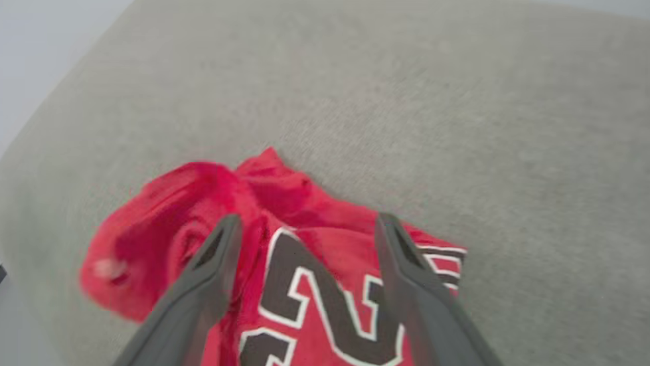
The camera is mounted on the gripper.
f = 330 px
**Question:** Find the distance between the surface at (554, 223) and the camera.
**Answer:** Approximately 20.3 cm.

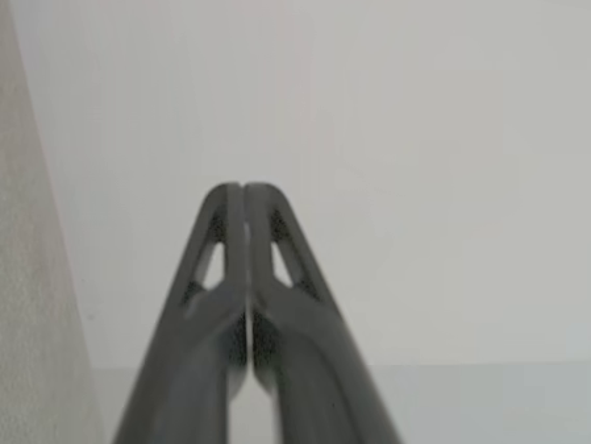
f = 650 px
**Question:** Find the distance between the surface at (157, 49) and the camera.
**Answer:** Approximately 56.9 cm.

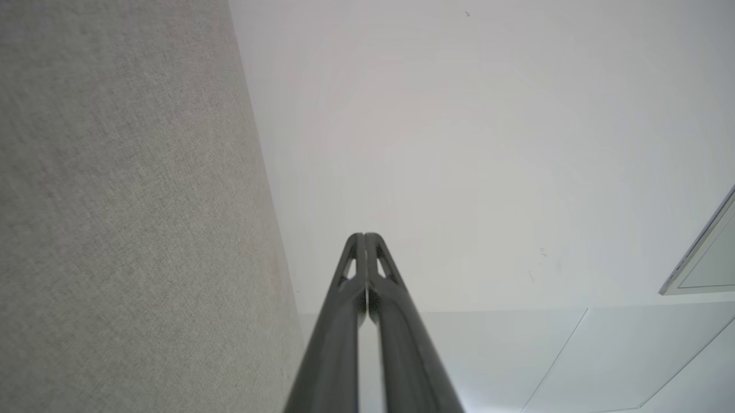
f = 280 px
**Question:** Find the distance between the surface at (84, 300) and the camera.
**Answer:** Approximately 13.3 cm.

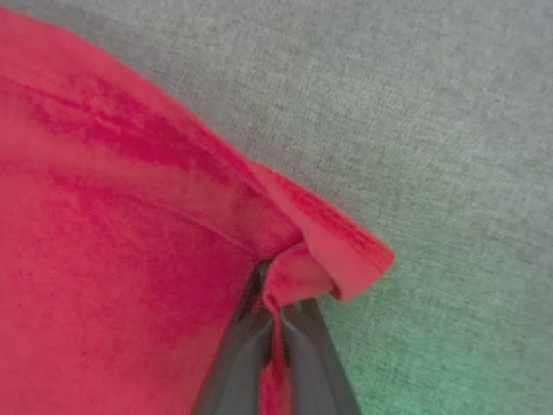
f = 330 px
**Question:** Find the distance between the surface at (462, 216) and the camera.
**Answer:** Approximately 10.5 cm.

